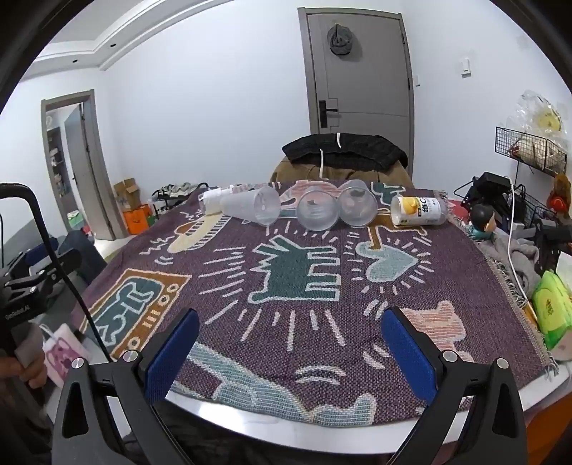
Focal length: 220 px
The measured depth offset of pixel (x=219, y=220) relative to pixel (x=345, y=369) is 13.9 inches.
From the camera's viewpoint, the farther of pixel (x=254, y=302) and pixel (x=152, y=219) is pixel (x=152, y=219).
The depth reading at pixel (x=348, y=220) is 17.8 inches.
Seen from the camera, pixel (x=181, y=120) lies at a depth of 66.9 inches.
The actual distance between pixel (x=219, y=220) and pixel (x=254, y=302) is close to 12.7 inches.
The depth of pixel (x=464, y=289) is 10.0 inches.
